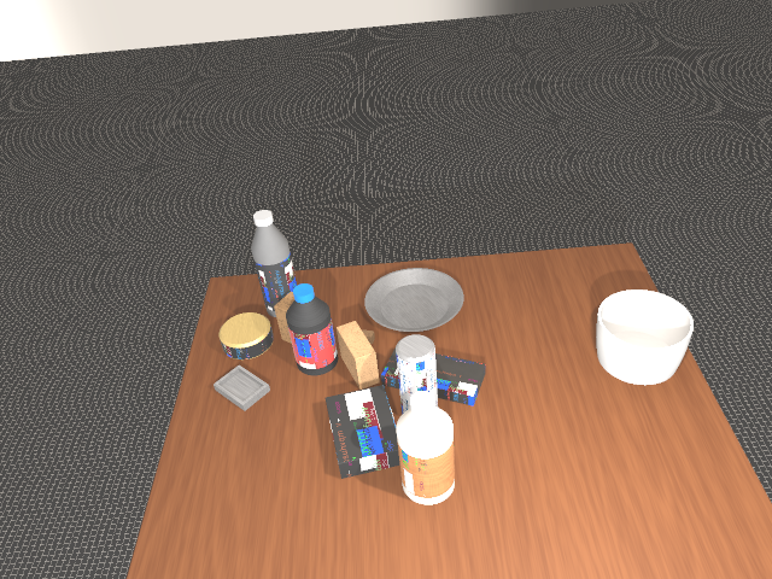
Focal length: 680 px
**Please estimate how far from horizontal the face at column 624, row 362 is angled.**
85°

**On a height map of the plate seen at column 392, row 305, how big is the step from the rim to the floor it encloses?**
0.016 meters

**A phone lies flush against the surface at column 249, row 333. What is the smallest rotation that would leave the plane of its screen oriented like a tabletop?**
0°

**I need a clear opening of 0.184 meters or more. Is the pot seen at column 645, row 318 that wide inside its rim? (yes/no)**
no

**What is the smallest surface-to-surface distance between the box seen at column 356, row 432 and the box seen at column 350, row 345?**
0.030 meters

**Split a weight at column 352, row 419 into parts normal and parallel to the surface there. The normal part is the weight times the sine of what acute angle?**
90°

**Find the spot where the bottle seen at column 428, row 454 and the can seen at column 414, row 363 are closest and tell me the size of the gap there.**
0.058 meters

